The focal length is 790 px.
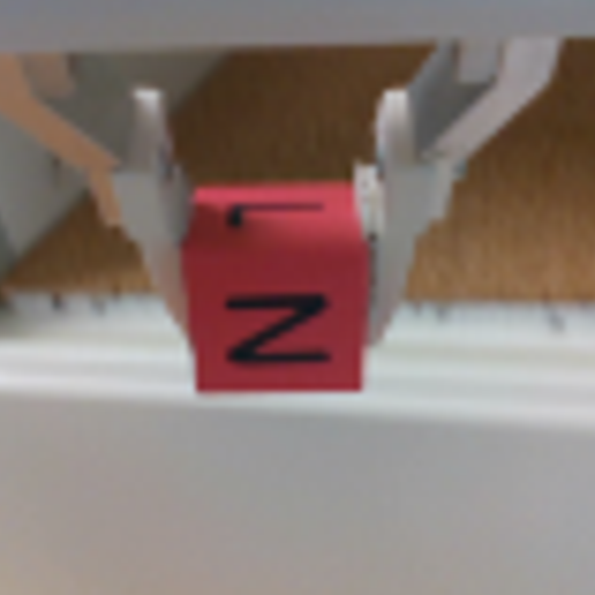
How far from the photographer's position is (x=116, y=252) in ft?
1.072

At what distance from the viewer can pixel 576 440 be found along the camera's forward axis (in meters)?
0.236

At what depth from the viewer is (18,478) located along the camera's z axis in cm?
30.1

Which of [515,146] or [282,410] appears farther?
[515,146]

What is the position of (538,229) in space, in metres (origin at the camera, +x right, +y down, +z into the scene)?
(0.088, -0.025, 0.289)

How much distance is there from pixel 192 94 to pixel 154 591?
0.275 meters

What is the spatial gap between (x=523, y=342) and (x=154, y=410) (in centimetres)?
12.6

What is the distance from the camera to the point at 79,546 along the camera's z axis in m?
0.314

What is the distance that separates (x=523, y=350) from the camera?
0.832 ft

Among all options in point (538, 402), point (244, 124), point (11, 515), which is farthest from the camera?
point (244, 124)

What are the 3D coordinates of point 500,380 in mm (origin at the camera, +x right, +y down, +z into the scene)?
(63, 26, 245)

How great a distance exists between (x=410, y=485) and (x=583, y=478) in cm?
5.4

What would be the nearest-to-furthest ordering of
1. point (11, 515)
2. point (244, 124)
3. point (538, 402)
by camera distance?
point (538, 402)
point (11, 515)
point (244, 124)

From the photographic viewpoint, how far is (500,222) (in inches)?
11.67

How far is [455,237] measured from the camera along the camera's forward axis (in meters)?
0.293

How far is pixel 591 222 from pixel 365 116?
0.146m

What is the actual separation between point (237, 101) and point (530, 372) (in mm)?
263

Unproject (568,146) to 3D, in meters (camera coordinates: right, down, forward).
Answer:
(0.115, -0.064, 0.338)

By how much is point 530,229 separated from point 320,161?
0.374 ft

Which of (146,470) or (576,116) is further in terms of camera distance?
(576,116)

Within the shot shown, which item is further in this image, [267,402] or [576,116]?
[576,116]

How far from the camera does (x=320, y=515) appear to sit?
27.6cm

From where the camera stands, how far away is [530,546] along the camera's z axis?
257 mm
